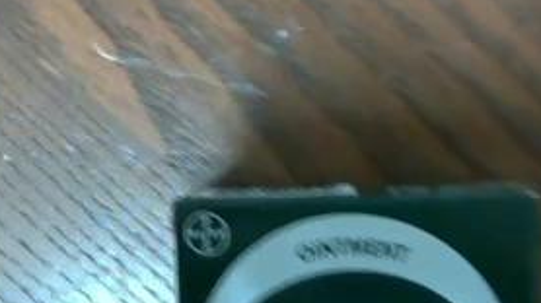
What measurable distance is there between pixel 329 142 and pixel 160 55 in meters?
0.041

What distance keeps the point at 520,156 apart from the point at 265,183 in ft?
0.178

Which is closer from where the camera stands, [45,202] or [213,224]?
[213,224]

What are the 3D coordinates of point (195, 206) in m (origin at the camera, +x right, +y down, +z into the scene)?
(-0.013, 0.010, 0.113)

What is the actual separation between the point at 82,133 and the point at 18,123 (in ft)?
0.049

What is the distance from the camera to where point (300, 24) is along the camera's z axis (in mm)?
135

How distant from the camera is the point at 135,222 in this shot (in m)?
0.141

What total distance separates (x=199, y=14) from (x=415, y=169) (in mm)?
57

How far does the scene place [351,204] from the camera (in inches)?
4.29

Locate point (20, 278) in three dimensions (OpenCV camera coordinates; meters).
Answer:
(-0.055, 0.028, 0.145)

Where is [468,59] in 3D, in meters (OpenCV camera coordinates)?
(0.042, -0.019, 0.130)

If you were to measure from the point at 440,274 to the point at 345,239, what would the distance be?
1.7 cm

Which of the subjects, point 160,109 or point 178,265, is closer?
point 178,265

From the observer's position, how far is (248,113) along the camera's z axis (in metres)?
0.137

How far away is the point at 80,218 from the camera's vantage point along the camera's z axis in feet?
0.468

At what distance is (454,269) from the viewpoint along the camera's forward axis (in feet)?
0.349

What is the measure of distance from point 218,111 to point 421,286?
0.189ft

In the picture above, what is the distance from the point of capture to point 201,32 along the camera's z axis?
0.453ft

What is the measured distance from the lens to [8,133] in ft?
0.475

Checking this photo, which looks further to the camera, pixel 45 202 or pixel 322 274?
pixel 45 202

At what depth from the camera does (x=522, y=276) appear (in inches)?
4.18
